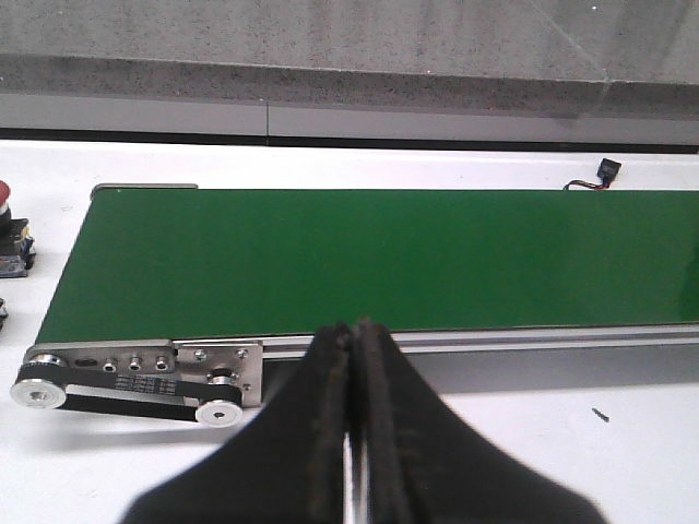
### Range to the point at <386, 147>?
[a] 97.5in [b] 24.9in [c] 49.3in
[b]

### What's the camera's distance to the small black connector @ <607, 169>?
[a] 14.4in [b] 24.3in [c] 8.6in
[b]

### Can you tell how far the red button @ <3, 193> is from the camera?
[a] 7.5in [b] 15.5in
[b]

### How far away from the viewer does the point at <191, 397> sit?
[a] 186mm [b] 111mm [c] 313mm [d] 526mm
[c]

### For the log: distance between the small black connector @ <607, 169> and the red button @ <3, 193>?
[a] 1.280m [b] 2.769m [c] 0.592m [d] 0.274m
[c]

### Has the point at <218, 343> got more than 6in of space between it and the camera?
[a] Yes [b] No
[a]

